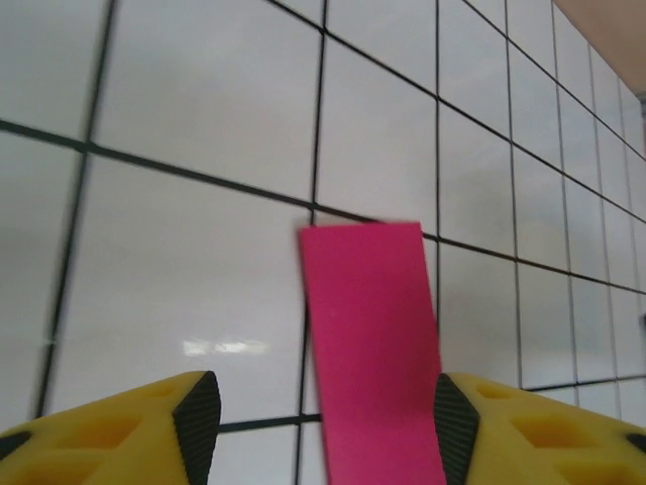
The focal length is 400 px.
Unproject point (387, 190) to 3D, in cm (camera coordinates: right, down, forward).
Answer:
(3.8, -3.2, 23.3)

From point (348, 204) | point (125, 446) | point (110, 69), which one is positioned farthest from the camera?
point (348, 204)

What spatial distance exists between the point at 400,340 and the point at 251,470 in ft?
0.339

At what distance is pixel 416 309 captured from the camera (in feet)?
0.775

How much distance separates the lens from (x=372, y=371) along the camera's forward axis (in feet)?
0.689

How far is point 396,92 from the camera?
0.249 m

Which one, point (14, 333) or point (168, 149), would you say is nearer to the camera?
point (14, 333)

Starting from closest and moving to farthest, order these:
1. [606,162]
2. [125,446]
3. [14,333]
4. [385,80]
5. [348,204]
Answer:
1. [125,446]
2. [14,333]
3. [348,204]
4. [385,80]
5. [606,162]

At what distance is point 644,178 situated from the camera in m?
0.570

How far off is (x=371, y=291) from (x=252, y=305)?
0.235 ft

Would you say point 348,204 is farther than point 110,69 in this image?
Yes

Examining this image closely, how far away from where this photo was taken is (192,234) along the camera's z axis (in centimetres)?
16.0

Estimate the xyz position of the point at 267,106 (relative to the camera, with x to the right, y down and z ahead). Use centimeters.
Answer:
(-2.5, -6.6, 19.0)

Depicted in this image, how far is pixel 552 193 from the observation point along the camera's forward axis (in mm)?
373

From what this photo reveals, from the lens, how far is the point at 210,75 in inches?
6.82

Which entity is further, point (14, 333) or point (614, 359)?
point (614, 359)

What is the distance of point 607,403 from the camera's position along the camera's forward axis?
1.285 feet

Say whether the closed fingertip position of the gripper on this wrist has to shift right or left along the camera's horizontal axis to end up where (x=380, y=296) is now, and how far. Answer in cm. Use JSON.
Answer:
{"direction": "right", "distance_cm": 3.1}

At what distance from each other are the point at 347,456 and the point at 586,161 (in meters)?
0.421

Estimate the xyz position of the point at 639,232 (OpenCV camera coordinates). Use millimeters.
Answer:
(421, -16, 523)

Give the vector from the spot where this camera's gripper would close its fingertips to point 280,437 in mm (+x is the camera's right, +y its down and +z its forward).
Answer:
(-19, 49, 79)

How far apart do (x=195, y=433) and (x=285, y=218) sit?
11.8cm

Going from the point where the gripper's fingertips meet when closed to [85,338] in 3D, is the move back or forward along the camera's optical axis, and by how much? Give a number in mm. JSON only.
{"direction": "forward", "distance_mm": 40}

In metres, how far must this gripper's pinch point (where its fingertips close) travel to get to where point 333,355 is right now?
0.104

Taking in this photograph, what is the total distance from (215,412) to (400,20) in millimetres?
262

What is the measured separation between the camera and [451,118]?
0.283m

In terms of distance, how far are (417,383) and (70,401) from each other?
173 mm
